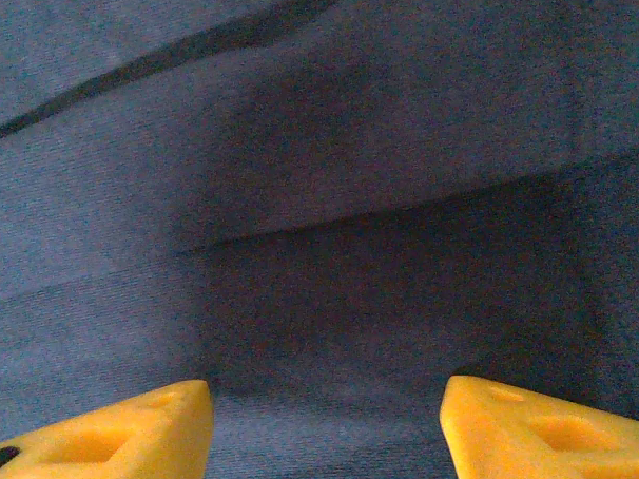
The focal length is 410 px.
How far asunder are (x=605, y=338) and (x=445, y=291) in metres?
0.034

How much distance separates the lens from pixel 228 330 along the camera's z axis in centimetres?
10.0

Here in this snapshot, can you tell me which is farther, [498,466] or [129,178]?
[129,178]

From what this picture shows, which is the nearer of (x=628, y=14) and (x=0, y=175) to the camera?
(x=628, y=14)

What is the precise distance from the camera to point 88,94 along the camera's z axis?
0.101 meters

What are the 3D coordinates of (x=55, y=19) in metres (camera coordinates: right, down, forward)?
(-0.064, -0.053, 0.100)

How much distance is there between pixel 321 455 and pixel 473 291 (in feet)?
0.178

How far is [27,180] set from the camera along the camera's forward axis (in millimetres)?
102

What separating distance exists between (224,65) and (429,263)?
63 mm

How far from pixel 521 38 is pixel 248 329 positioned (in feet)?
0.282

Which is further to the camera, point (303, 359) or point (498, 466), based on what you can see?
point (303, 359)

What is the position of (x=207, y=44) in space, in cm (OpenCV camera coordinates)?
(-2.6, -4.4, 9.4)

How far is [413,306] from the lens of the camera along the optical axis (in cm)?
9.1

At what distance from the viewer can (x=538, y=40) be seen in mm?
80

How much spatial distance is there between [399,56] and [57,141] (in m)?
0.083

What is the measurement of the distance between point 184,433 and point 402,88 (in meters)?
0.081

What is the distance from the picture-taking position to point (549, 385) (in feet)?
0.285

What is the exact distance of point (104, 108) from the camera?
3.84 inches

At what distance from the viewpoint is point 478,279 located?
3.46 inches

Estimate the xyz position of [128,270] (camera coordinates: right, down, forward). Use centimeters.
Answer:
(-4.8, 0.8, 10.4)

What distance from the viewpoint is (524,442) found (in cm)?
6.2
